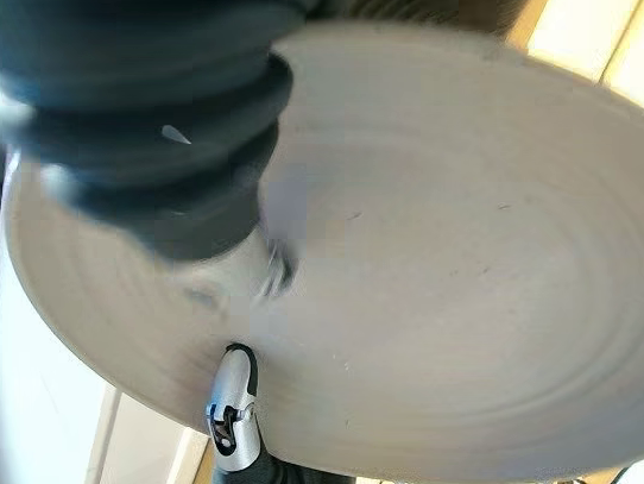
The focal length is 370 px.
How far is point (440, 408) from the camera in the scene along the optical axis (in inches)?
6.73

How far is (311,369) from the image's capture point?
0.582 feet

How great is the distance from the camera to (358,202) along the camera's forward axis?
0.118 m

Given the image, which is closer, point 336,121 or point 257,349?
point 336,121

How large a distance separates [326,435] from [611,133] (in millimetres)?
176

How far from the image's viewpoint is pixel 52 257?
11.2 centimetres

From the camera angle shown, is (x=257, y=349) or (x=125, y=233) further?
(x=257, y=349)

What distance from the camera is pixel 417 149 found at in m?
0.100

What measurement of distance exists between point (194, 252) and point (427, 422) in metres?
0.141

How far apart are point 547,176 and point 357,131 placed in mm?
48

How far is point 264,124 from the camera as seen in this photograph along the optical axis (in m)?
0.074

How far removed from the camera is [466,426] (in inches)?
6.77

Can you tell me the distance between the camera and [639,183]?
0.078m

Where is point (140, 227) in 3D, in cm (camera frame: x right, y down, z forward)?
(-3.6, -0.3, 7.6)

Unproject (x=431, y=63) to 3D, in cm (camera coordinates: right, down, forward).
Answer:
(2.1, -3.3, 7.2)

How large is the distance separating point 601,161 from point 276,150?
2.95 inches

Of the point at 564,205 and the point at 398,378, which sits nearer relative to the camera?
the point at 564,205

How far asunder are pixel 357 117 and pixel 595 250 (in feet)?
0.224

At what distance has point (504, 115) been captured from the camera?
0.083 metres

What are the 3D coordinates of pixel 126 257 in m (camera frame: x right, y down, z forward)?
(-0.070, 0.006, 0.137)

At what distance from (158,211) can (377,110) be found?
5.3 cm
